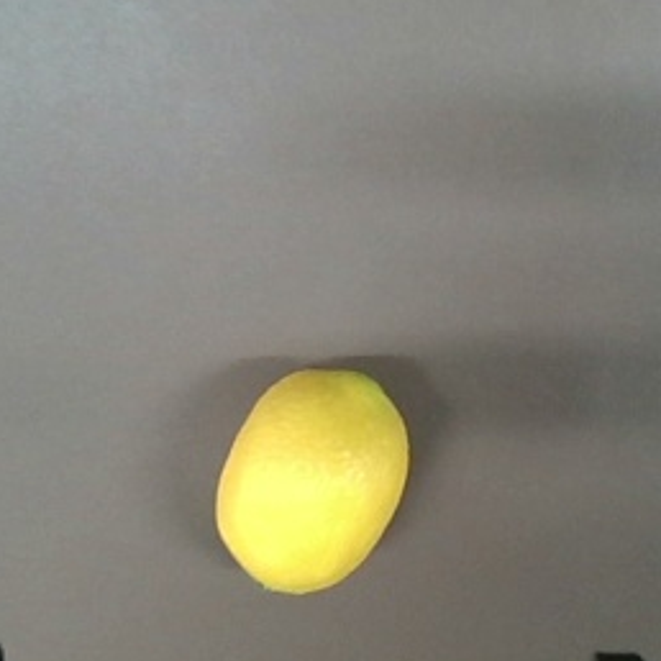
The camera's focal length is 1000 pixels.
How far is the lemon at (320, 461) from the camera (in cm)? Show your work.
True size ~ 7.9 cm
Edge pixels: (261, 582), (364, 375)
Size in the image = sqrt((364 - 261)**2 + (582 - 375)**2) = 231 px
Depth = focal length * true size / size in the image = 1000 * 7.9 / 231 = 34.2 cm
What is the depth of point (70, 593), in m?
0.396
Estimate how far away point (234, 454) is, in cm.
34.3
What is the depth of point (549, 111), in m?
0.358
